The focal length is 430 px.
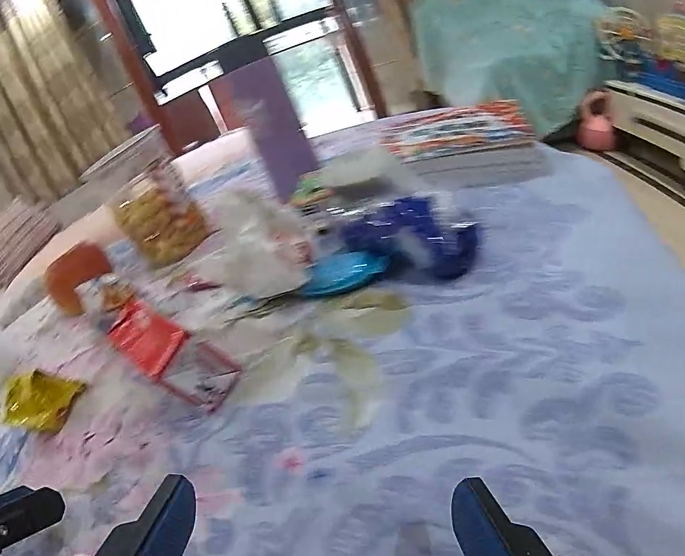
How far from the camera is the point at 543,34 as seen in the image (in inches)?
58.73

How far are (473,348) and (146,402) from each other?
203mm

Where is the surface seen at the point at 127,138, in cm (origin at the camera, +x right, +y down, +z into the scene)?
(-128.3, -92.1, 236.3)

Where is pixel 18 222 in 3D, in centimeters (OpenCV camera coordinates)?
(-178.8, -41.6, 195.5)

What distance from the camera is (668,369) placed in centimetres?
14.6

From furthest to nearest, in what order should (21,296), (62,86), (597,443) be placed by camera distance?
(62,86) → (21,296) → (597,443)

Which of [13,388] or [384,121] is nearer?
[13,388]

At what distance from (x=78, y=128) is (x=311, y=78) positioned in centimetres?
198.7

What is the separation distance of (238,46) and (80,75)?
2459 millimetres

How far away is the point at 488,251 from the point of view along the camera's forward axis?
0.267 m

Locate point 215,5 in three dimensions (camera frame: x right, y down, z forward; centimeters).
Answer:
(-104.9, -249.1, 321.7)

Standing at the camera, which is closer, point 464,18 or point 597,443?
point 597,443

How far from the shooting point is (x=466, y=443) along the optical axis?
15.8cm

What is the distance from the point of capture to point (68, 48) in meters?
1.991

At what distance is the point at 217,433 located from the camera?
209 millimetres

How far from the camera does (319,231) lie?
0.357 m

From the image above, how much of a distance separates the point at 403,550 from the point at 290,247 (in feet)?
0.620

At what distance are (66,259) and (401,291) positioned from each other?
405 millimetres

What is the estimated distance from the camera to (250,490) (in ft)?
0.560

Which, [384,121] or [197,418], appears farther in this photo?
[384,121]

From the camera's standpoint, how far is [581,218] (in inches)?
10.49

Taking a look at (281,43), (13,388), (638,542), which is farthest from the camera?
(281,43)

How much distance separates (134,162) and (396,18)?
7.409 ft
